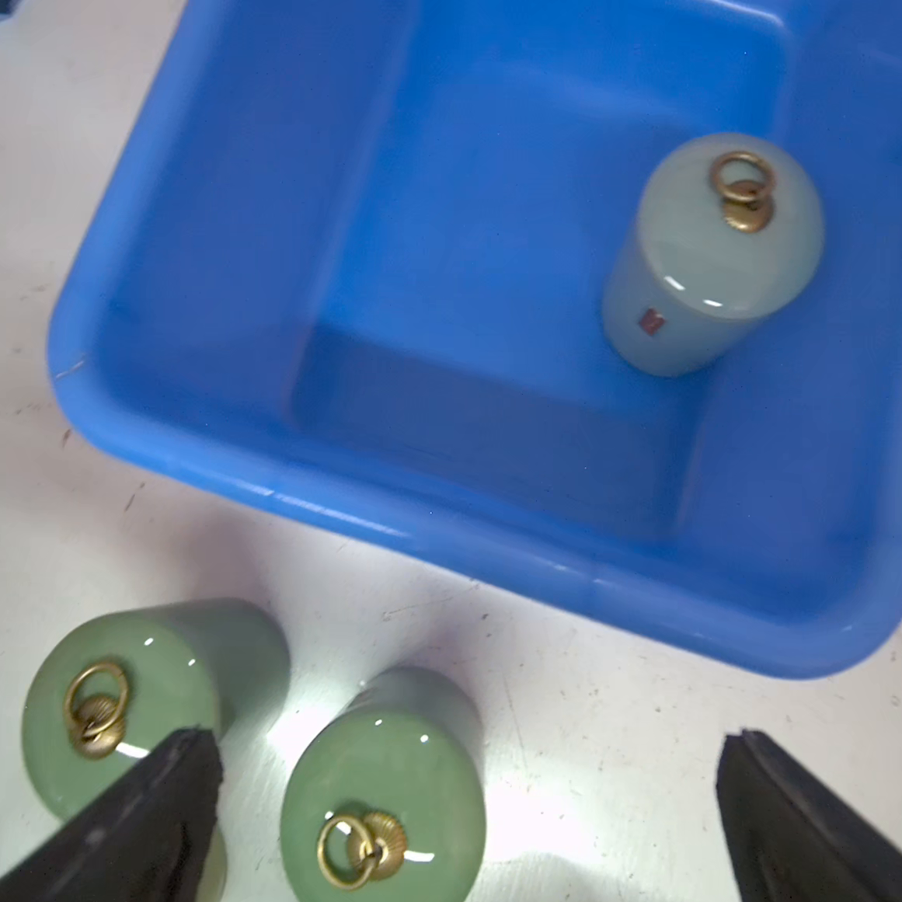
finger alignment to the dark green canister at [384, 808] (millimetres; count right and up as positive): (-38, -109)
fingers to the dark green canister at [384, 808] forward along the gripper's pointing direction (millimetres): 60
